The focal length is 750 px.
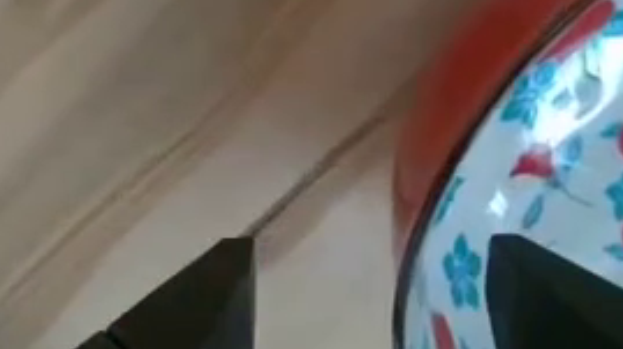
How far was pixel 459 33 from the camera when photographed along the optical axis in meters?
0.152

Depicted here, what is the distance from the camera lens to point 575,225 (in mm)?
173

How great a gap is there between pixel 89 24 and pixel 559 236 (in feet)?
0.369

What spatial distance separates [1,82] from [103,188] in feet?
0.097

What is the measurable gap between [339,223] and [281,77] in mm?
42

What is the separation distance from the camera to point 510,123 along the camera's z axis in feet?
0.515

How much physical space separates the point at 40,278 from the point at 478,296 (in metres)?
0.093

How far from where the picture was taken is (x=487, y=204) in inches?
6.45

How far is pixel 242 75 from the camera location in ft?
0.473

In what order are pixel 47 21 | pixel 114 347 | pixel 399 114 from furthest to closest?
1. pixel 399 114
2. pixel 47 21
3. pixel 114 347

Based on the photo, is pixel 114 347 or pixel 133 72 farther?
pixel 133 72

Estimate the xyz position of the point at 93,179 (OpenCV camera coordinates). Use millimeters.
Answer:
(-43, 1, 148)

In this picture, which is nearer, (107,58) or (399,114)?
(107,58)

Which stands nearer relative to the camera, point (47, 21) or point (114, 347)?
point (114, 347)

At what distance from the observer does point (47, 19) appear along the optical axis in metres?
0.127

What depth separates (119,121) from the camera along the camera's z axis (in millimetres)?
142

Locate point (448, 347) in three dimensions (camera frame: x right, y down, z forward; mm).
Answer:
(26, 33, 143)

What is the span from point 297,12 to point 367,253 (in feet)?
0.217

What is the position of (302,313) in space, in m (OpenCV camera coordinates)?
(-0.002, 0.034, 0.186)

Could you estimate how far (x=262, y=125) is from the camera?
15.2 centimetres

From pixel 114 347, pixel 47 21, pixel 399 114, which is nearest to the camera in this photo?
pixel 114 347

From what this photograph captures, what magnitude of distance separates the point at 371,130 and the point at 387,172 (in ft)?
0.042

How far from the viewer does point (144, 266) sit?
0.164 meters
